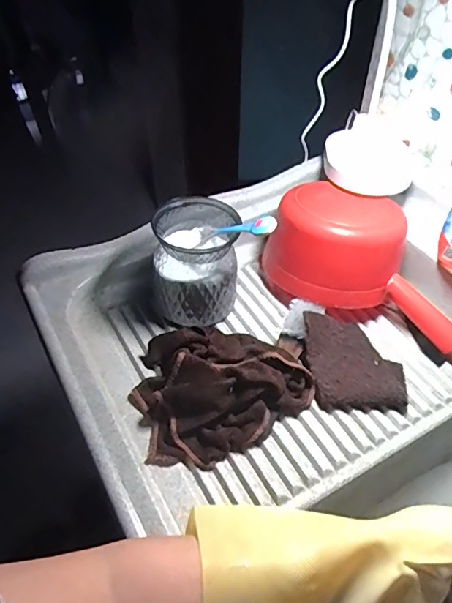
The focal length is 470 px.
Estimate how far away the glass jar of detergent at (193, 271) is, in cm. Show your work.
Endpoints: (195, 197), (195, 326)
Real size: about 15.8 cm
Apparent size = 326 - 197 = 129 px
Depth = focal length * real size / apparent size = 470 * 15.8 / 129 = 57.6 cm
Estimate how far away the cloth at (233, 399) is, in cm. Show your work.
Endpoints: (127, 399), (313, 399)
Real size: about 20.0 cm
Apparent size = 313 - 127 = 186 px
Depth = focal length * real size / apparent size = 470 * 20.0 / 186 = 50.5 cm
